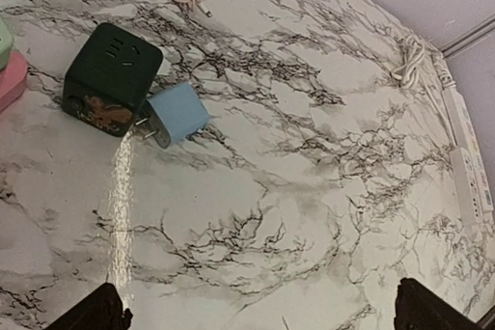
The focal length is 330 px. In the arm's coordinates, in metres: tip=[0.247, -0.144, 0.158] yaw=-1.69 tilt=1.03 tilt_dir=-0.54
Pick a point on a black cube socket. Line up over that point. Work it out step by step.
Black cube socket: pixel (109, 77)
Going straight down, the gripper lands at: (140, 289)
Gap right in the image ≈ -0.052 m
Gap up in the image ≈ 0.130 m
Image right, in the arm's axes = (cos(yaw), sin(yaw)) = (cos(-1.69), sin(-1.69)) = (-0.119, -0.993)
Image up, in the arm's axes = (-sin(yaw), cos(yaw)) = (0.993, -0.119)
Move = gap right × image right + gap up × image up = -0.052 × (-0.119, -0.993) + 0.130 × (0.993, -0.119) = (0.135, 0.036) m
Goal = tip + move = (0.247, -0.144) + (0.135, 0.036) = (0.382, -0.108) m
Distance to move = √(0.135² + 0.036²) = 0.140 m
Lined up to begin with (within 0.02 m)? 0.140 ≥ 0.02, so no
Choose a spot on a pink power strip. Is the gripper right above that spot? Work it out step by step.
Pink power strip: pixel (0, 90)
Going straight down, the gripper lands at: (140, 289)
Gap right in the image ≈ -0.126 m
Gap up in the image ≈ 0.113 m
Image right, in the arm's axes = (cos(yaw), sin(yaw)) = (cos(-1.69), sin(-1.69)) = (-0.119, -0.993)
Image up, in the arm's axes = (-sin(yaw), cos(yaw)) = (0.993, -0.119)
Move = gap right × image right + gap up × image up = -0.126 × (-0.119, -0.993) + 0.113 × (0.993, -0.119) = (0.127, 0.112) m
Goal = tip + move = (0.247, -0.144) + (0.127, 0.112) = (0.374, -0.032) m
Distance to move = √(0.127² + 0.112²) = 0.169 m
Lined up (within 0.02 m)? 0.169 ≥ 0.02, so no
